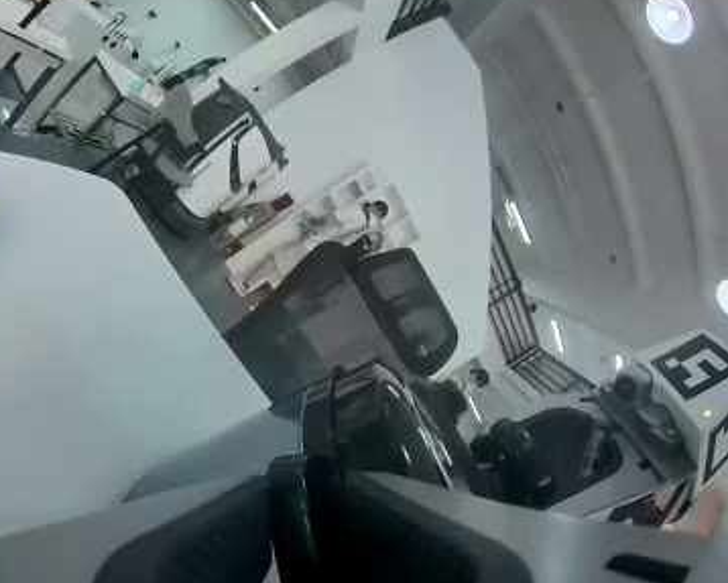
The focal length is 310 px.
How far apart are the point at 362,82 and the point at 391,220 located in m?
1.630

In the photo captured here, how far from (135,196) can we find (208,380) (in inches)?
86.33

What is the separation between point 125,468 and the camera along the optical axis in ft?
0.598

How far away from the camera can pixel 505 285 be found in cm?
567.9

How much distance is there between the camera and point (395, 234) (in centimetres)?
354.5

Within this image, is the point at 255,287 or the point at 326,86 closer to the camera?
the point at 255,287

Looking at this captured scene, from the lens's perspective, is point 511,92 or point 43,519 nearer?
point 43,519

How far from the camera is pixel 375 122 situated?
331.7cm

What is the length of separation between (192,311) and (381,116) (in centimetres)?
355.3

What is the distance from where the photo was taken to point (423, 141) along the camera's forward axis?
3.430 meters

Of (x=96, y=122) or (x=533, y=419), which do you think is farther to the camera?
(x=96, y=122)

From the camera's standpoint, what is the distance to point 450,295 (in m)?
3.827

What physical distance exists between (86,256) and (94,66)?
236.8 centimetres

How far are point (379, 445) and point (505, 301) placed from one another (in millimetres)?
6199

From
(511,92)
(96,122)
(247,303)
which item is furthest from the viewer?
(511,92)

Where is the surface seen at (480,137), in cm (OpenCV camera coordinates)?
(143.0, -183.7, 352.7)

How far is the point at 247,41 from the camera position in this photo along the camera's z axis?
4729 mm

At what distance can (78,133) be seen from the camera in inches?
60.00

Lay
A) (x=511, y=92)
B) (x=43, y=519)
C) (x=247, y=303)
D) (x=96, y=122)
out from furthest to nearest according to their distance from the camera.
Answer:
1. (x=511, y=92)
2. (x=247, y=303)
3. (x=96, y=122)
4. (x=43, y=519)

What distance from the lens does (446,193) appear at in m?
3.571

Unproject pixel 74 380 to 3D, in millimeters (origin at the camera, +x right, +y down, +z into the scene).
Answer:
(-242, 73, 182)

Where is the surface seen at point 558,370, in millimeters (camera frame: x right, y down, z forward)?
(3668, 1393, 5374)

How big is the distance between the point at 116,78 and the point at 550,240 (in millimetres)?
7879
